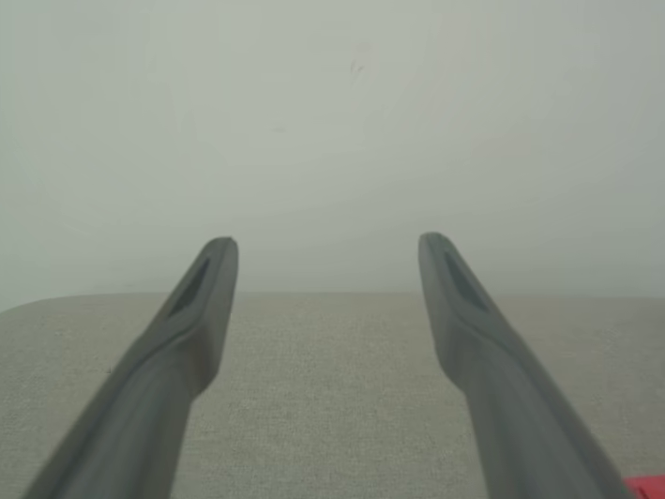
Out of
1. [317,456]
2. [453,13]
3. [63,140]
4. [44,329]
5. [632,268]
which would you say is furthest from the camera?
[632,268]

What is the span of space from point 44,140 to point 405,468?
652 mm

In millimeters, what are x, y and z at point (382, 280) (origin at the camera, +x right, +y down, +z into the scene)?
(79, 48, 735)

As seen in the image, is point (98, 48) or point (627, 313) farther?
point (98, 48)

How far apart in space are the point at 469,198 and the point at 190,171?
0.417 m

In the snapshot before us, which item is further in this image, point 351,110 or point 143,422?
point 351,110

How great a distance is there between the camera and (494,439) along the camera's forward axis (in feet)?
0.224

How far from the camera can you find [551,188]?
682 millimetres

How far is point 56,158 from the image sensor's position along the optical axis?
669 millimetres

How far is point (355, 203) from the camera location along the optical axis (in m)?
0.691

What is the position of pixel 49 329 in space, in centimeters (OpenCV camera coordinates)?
(-27.9, 7.9, 46.4)

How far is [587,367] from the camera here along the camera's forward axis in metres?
0.403

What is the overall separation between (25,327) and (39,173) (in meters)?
0.308

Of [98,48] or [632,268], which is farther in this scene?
[632,268]

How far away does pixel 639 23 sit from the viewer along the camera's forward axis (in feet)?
1.933

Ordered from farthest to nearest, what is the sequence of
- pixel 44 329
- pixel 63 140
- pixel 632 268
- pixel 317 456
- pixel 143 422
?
pixel 632 268
pixel 63 140
pixel 44 329
pixel 317 456
pixel 143 422

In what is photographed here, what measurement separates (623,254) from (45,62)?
35.87 inches

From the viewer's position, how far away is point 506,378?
0.070 meters

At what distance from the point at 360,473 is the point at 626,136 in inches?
24.72

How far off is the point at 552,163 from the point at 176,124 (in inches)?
21.77

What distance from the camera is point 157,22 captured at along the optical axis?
0.590m

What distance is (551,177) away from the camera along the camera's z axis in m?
0.676

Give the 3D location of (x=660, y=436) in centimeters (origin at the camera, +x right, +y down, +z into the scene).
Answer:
(23.8, 13.6, 32.8)
